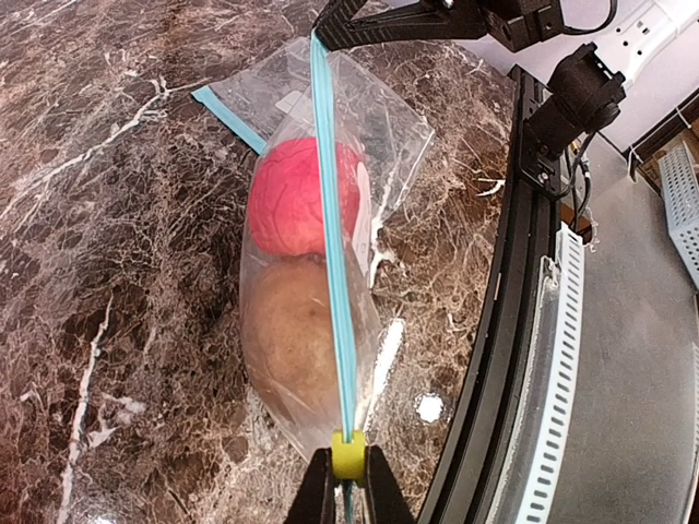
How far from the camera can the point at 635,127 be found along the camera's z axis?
0.519 metres

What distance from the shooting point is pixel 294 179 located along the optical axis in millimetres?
171

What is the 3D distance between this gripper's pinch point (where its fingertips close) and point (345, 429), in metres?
0.014

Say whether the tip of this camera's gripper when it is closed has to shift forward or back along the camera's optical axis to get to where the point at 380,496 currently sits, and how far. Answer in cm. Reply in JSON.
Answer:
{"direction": "back", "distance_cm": 2.6}

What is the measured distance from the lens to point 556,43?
0.487 meters

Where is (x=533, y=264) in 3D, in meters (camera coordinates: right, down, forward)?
(0.191, 0.001, 0.337)

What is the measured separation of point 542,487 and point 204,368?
10.89 inches

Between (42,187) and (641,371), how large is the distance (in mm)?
623

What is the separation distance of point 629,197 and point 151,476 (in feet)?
2.363

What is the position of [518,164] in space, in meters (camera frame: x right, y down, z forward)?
(0.206, -0.115, 0.390)

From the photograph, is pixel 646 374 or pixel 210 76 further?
pixel 646 374

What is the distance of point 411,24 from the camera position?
0.151 meters

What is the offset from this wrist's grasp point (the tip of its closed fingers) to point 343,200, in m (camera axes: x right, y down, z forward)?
(-0.001, -0.082, 0.071)

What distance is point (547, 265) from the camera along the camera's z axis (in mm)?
340

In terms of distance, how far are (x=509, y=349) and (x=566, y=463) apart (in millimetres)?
122

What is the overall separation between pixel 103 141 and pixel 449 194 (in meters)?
0.305

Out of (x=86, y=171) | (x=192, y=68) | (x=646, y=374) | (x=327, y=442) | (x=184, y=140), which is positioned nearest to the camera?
(x=327, y=442)

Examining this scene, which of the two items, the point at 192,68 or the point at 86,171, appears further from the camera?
the point at 192,68

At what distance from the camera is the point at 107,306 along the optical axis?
0.665ft

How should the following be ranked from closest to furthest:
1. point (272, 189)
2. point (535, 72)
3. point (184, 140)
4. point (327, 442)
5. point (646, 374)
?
point (327, 442), point (272, 189), point (184, 140), point (646, 374), point (535, 72)

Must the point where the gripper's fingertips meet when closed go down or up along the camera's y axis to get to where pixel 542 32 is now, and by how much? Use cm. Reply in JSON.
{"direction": "up", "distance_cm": 15.5}

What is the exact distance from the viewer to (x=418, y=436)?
232 mm

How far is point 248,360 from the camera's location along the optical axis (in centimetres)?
16.1

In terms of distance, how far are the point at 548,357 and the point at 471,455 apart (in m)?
0.122

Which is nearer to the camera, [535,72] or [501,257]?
[501,257]

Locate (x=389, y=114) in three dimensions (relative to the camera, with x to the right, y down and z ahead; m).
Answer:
(0.050, -0.151, 0.357)

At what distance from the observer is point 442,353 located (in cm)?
26.5
